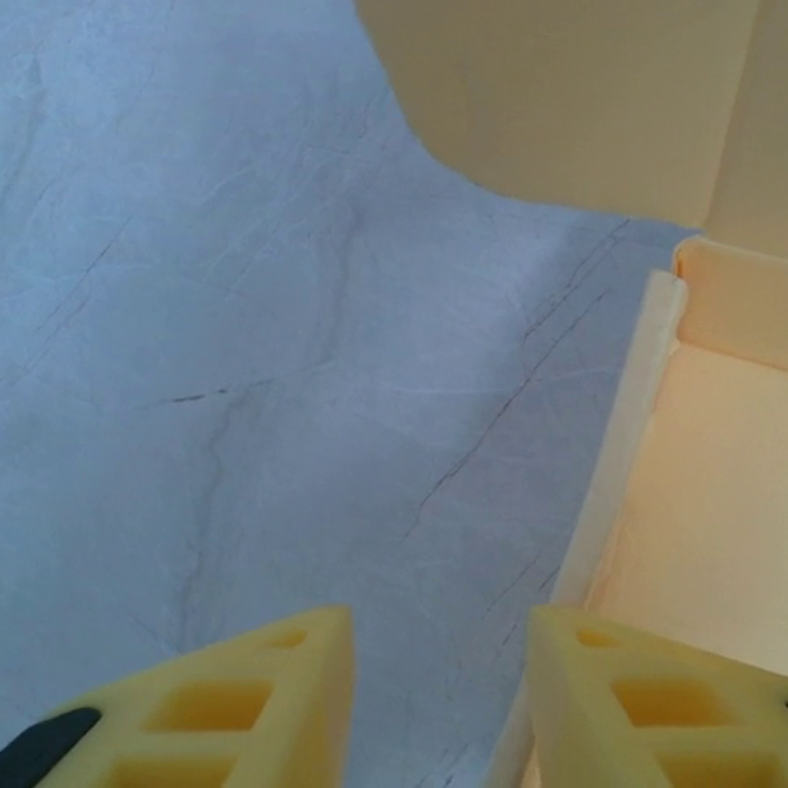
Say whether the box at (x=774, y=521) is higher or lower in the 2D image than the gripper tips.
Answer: higher
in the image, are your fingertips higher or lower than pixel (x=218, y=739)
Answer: higher
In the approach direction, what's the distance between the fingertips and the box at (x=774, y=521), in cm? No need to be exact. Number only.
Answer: 3
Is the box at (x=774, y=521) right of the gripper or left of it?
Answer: right
